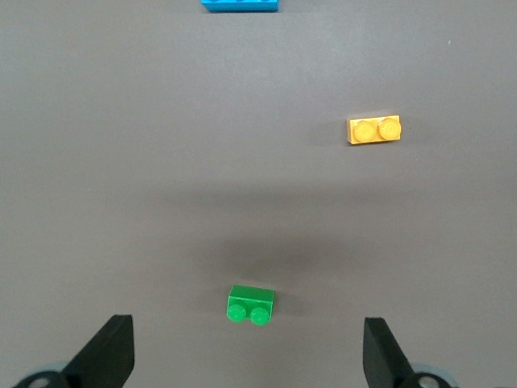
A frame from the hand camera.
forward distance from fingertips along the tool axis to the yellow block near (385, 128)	325mm
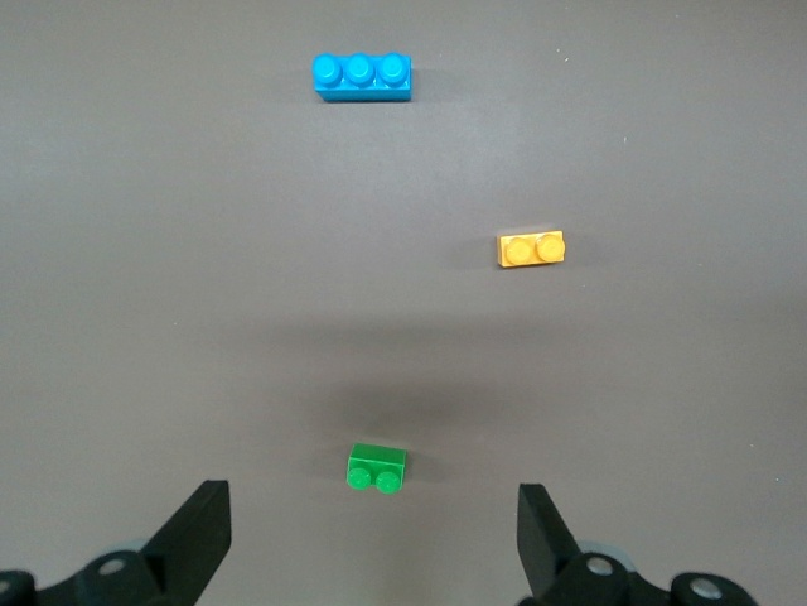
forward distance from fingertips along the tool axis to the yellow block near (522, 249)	330mm
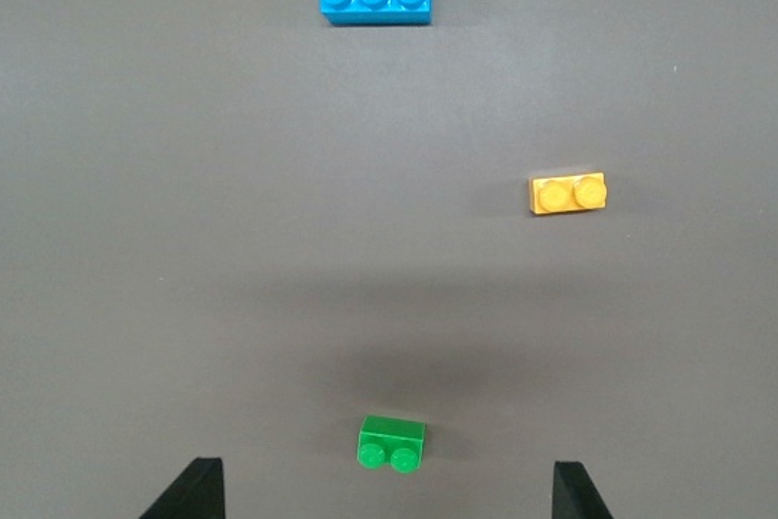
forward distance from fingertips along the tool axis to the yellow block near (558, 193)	330mm
